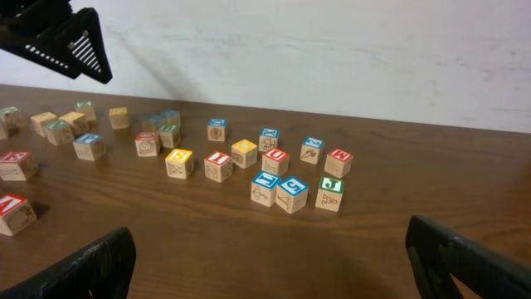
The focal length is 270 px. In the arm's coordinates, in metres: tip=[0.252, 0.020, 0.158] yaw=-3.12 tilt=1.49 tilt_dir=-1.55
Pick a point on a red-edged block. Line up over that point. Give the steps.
Red-edged block: pixel (17, 214)
Where the gripper would land: below the picture
Offset right in the picture ~ -0.262 m
Offset up in the picture ~ 0.153 m
Picture right, in the arm's axes = (cos(yaw), sin(yaw)) = (cos(-3.12), sin(-3.12)) = (-1.000, -0.022)
Picture up, in the arm's axes = (-sin(yaw), cos(yaw)) = (0.022, -1.000)
Move = offset right * picture right + offset up * picture up = -0.262 * (-1.000, -0.022) + 0.153 * (0.022, -1.000) = (0.265, -0.147) m
Target = tip + move = (0.252, 0.020) + (0.265, -0.147) = (0.517, -0.127) m
Length of the move = sqrt(0.265**2 + (-0.147)**2) = 0.303 m
Lined up already (within 0.02 m)? 0.303 >= 0.02, so no
